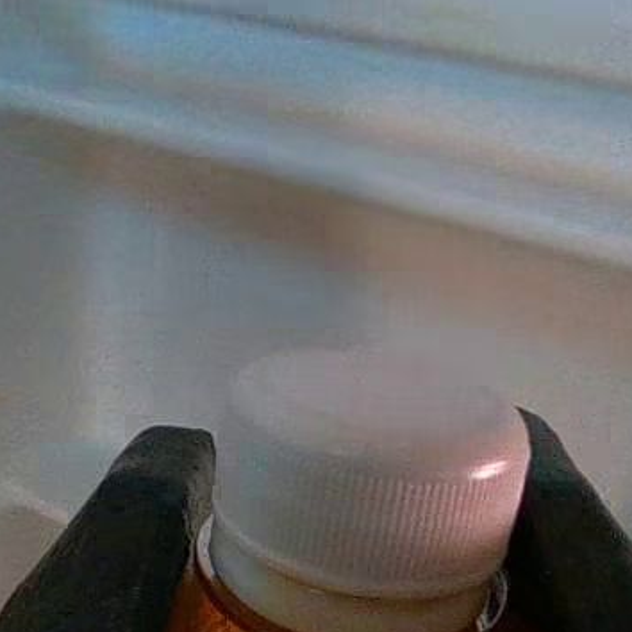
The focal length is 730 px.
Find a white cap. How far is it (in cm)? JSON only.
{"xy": [372, 472], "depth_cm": 6.0}
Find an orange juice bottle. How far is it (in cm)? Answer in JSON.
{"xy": [341, 591], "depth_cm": 6.3}
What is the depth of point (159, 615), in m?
0.063
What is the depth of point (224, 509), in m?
0.069
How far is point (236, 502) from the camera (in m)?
0.067
